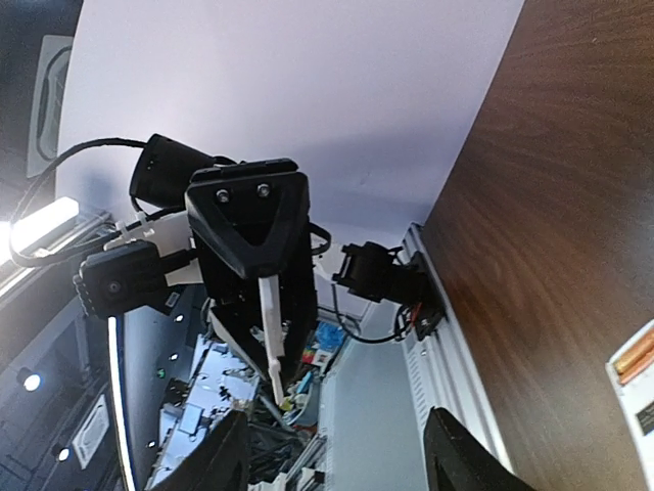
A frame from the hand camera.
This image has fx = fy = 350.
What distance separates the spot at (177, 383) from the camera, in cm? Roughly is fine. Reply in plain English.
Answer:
The spot at (177, 383) appears at a camera distance of 408 cm.
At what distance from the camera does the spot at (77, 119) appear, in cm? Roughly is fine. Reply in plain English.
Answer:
The spot at (77, 119) lies at roughly 67 cm from the camera.
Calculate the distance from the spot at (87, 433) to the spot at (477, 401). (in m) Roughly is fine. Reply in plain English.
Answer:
The Euclidean distance from the spot at (87, 433) to the spot at (477, 401) measures 5.02 m.
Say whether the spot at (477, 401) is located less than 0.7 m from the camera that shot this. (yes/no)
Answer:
Yes.
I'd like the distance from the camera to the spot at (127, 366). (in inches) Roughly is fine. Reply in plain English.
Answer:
The estimated depth of the spot at (127, 366) from the camera is 155 in.
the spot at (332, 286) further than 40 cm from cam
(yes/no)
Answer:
Yes.
